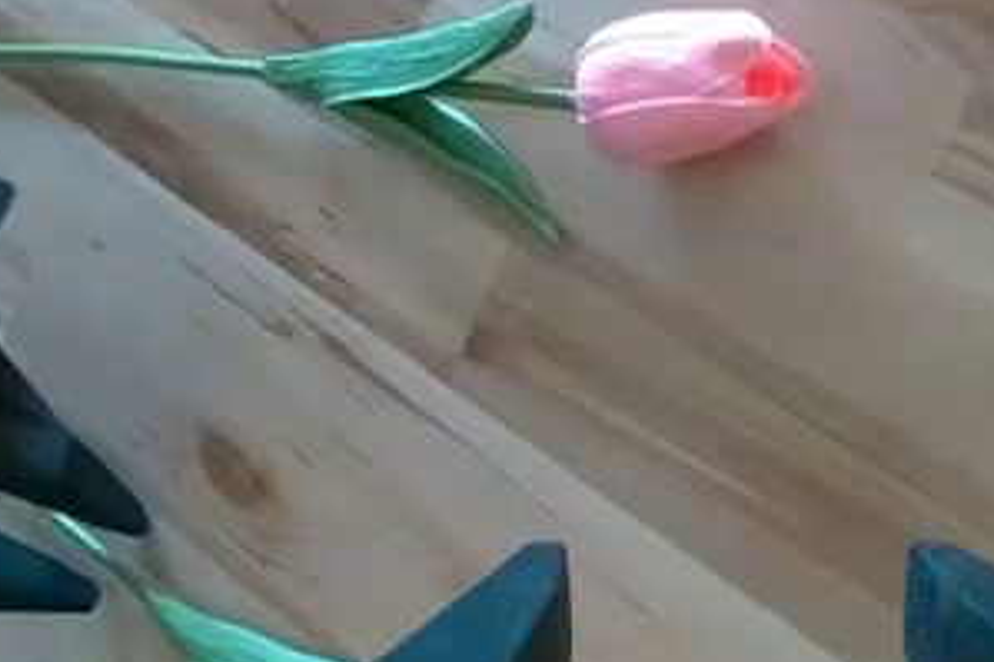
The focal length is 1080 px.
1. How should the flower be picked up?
Gently, by the stem.
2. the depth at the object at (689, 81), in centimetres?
22.1 cm or so.
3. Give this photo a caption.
A pink tulip resting on a wood-grain surface near dark gripper tips.
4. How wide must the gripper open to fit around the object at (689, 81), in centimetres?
Maybe 3.0 cm.
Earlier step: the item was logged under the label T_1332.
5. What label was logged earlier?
The label logged earlier was T_1332.
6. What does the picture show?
A pink tulip with green leaves lies on a wooden surface, with part of another green stem and leaf at the lower left and dark gripper tips at the edges.
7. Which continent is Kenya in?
Kenya is in Africa.
